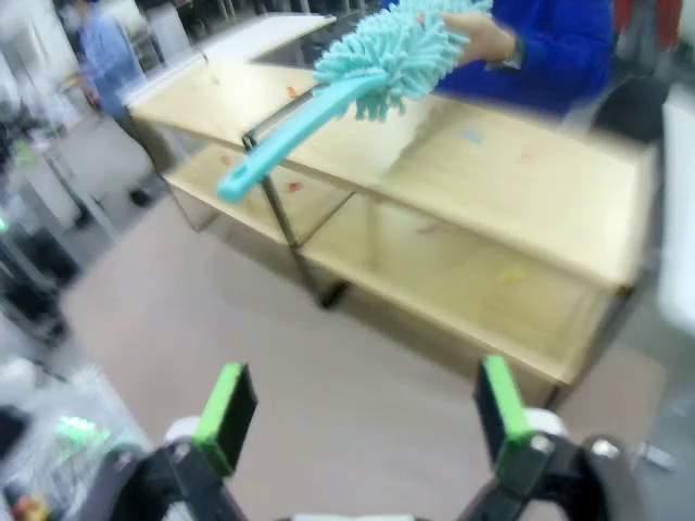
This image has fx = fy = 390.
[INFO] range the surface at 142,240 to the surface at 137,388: 42.2 centimeters
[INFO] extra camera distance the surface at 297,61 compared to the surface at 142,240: 137.6 centimeters
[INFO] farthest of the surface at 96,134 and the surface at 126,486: the surface at 96,134
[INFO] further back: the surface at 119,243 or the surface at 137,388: the surface at 119,243
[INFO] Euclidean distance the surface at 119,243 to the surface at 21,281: 150.6 centimeters
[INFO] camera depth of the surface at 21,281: 172.5 centimeters
